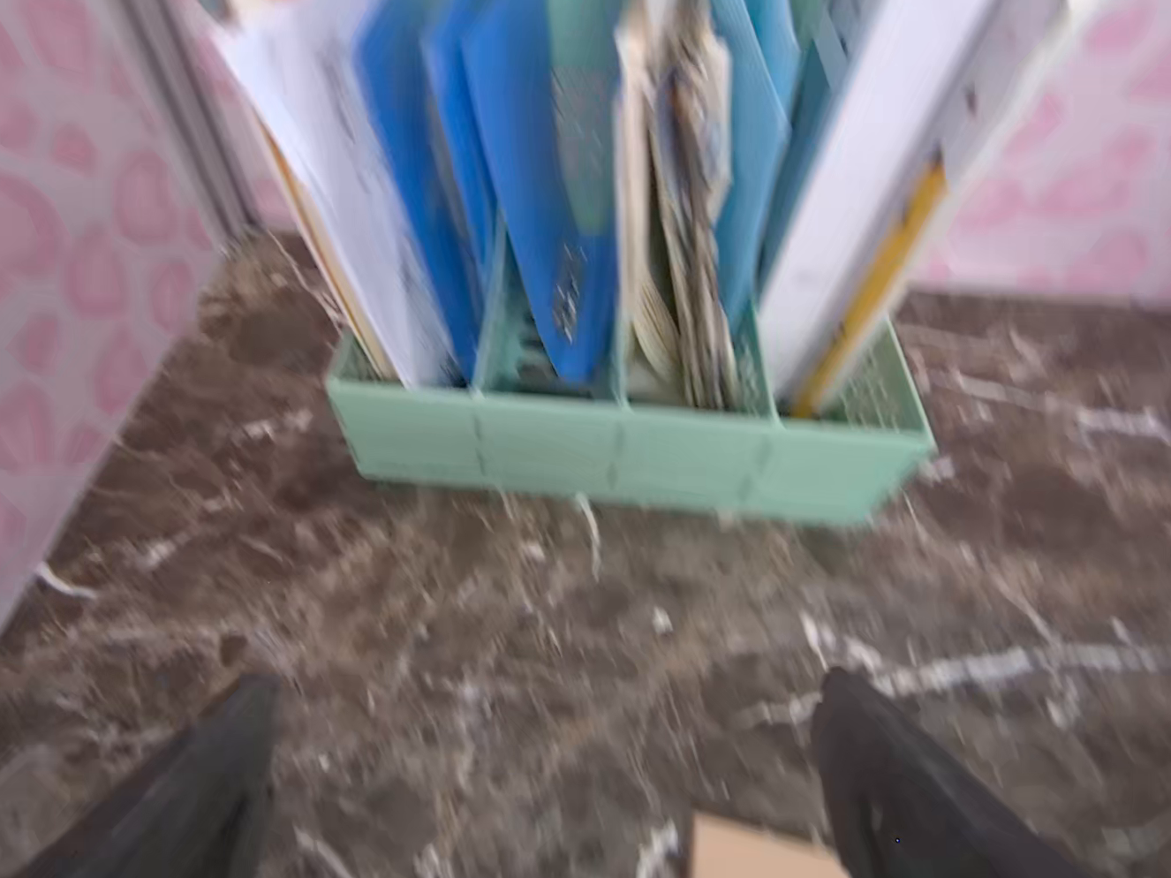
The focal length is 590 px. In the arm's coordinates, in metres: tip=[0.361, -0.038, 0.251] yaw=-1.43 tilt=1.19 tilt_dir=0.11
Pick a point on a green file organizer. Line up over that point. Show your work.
Green file organizer: pixel (633, 465)
Going straight down, the gripper lands at: (511, 852)
Offset right in the image ≈ 0.065 m
Offset up in the image ≈ 0.166 m
Image right, in the arm's axes = (cos(yaw), sin(yaw)) = (cos(-1.43), sin(-1.43)) = (0.140, -0.990)
Image up, in the arm's axes = (-sin(yaw), cos(yaw)) = (0.990, 0.140)
Move = offset right × image right + offset up × image up = 0.065 × (0.140, -0.990) + 0.166 × (0.990, 0.140) = (0.173, -0.041) m
Target = tip + move = (0.361, -0.038) + (0.173, -0.041) = (0.534, -0.079) m
Length of the move = √(0.173² + (-0.041)²) = 0.178 m
Lined up before moving (within 0.02 m)? 0.178 ≥ 0.02, so no
